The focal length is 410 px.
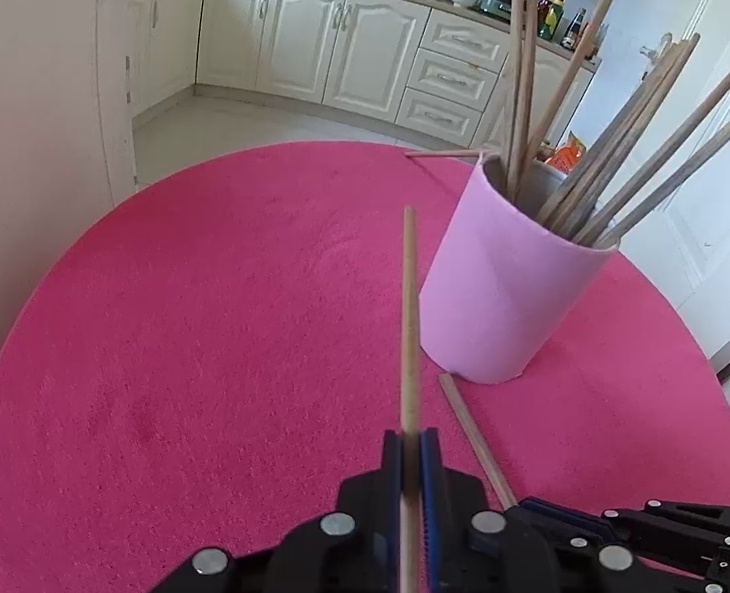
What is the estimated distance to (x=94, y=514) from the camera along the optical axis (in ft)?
0.45

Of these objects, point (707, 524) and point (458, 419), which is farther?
point (458, 419)

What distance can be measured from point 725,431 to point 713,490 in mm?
77

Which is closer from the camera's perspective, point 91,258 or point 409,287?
point 409,287

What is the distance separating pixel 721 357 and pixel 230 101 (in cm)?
246.1

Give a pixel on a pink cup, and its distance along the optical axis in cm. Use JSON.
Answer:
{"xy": [503, 287], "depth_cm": 18.2}

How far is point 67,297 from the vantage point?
0.699 ft

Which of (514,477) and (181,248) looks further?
(181,248)

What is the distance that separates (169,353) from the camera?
0.675 ft

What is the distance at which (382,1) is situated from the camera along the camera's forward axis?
1.61 meters

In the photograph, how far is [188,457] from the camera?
0.17 metres

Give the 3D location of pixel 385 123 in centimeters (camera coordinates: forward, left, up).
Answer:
(207.9, -9.3, 93.8)

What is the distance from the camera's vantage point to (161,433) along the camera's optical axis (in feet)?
0.57

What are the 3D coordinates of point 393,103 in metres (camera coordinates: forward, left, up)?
(1.987, -0.128, 1.018)

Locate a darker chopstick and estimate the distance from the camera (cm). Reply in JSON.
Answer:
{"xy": [473, 427], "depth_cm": 21.0}

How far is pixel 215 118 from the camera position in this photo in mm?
1941

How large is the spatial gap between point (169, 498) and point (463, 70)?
6.849 feet

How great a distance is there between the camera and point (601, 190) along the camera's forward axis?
0.19 m

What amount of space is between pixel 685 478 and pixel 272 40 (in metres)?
2.35

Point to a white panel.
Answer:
(3, 127)

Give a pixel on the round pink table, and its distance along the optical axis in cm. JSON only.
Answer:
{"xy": [203, 361], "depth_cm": 20.7}
